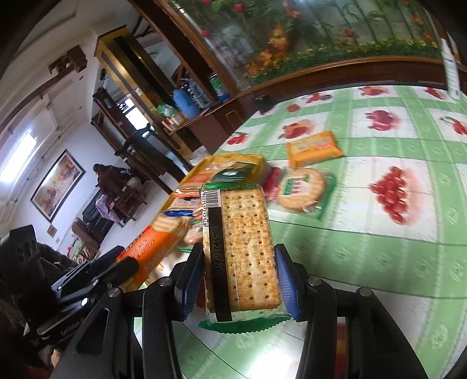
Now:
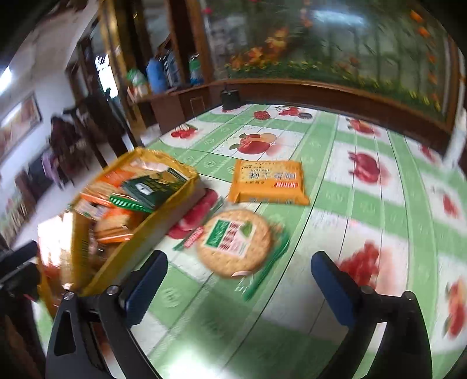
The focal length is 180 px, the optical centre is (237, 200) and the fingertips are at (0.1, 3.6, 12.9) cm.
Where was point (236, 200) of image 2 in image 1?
[294, 167]
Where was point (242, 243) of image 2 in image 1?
[306, 187]
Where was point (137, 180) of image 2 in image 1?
[219, 173]
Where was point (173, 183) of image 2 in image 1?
[246, 166]
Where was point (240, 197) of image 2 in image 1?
[296, 163]
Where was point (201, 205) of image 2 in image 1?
[271, 178]
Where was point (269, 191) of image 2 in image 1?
[314, 153]
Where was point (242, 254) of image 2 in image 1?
[308, 192]
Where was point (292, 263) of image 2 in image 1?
[342, 192]
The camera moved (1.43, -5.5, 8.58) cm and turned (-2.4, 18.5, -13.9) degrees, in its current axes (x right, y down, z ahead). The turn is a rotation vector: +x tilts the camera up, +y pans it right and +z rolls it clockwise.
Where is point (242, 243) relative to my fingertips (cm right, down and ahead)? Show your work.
Same point in image 1: (306, 187)
Lens distortion: small
With the camera's turn undone = (306, 187) rotated by (2.4, -18.5, 13.9) degrees = (247, 190)
Shift in y = 190 - 243 = -53 px
Pixels from centre = 190 - 200 = -10 px
Depth = (focal length * move down - pixels from centre * move ahead) / shift = (180 * (-5.5) - (-10) * 8.58) / (-53) = (-990 - (-85.8)) / (-53) = -904.2 / (-53) = 17.1 cm
Right of the camera = (x - centre x) * depth / focal length = (242 - 237) * 17.1 / 180 = 0.5 cm
Down from the camera = (y - centre y) * depth / focal length = (243 - 200) * 17.1 / 180 = 4.1 cm
From the fingertips = (right, down, depth) - fingertips = (0.5, 4.1, 17.1) - (0.1, 3.6, 12.9) = (0.4, 0.5, 4.2) cm
Would the fingertips close on that exact spot? no
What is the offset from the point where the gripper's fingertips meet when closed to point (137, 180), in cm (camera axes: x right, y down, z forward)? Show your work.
Same point in image 1: (219, 173)
Lens distortion: too large to triangulate
Depth by eye ≈ 18.0 cm
Right of the camera ≈ -11.3 cm
Down from the camera ≈ -2.3 cm
From the fingertips = (right, down, depth) - fingertips = (-11.3, -2.3, 18.0) - (0.1, 3.6, 12.9) = (-11.4, -5.9, 5.1) cm
Would the fingertips close on that exact spot? no
